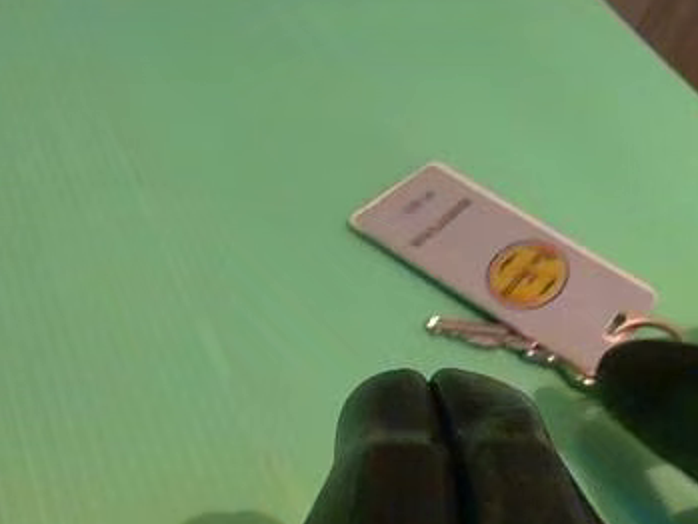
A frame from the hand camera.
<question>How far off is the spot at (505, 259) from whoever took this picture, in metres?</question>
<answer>0.228</answer>
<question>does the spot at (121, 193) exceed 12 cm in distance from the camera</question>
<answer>yes</answer>
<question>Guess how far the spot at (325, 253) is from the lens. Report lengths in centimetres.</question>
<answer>21.7</answer>
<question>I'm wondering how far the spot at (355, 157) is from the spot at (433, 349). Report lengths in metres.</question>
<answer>0.072</answer>
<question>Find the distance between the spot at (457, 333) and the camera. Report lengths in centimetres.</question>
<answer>20.6</answer>
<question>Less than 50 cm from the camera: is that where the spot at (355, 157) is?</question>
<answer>yes</answer>
